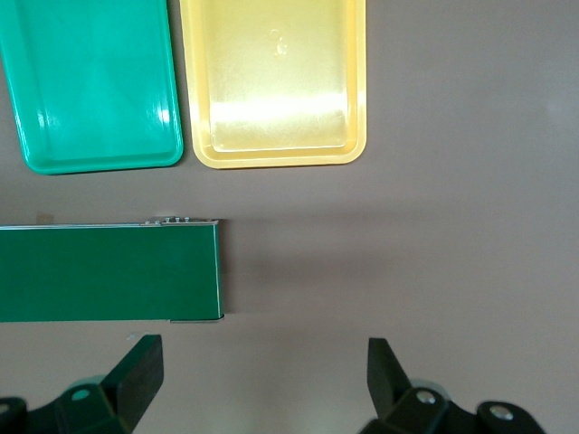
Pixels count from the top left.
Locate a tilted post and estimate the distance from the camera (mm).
I don't see any tilted post in this image.
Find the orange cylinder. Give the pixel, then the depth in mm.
The camera can't see the orange cylinder from here.
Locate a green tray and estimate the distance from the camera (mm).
90,85, 543mm
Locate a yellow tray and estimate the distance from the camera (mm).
273,85, 543mm
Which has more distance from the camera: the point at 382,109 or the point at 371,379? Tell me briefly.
The point at 382,109 is farther.
